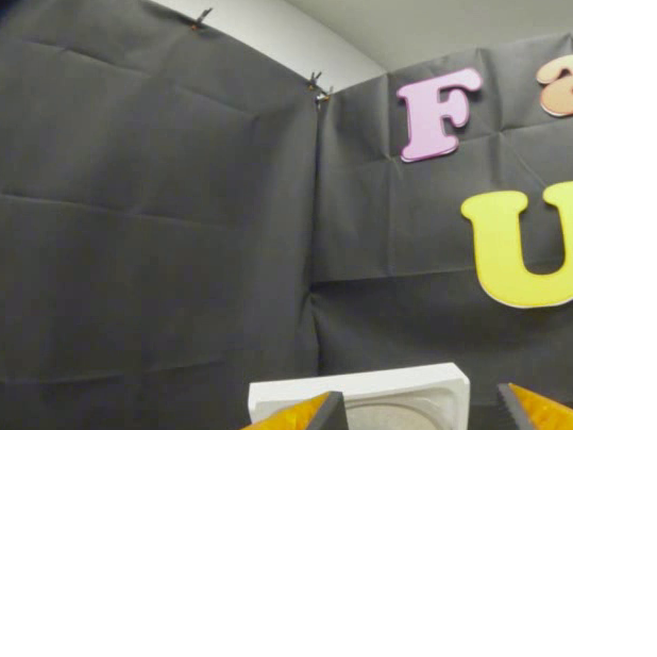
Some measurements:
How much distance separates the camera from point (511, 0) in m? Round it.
1.58 m

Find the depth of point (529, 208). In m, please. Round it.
0.67 m

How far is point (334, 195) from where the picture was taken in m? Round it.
1.19 m

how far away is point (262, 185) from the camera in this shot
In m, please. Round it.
1.13 m

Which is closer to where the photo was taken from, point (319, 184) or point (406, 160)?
Point (406, 160)

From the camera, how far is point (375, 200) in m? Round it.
1.05 m

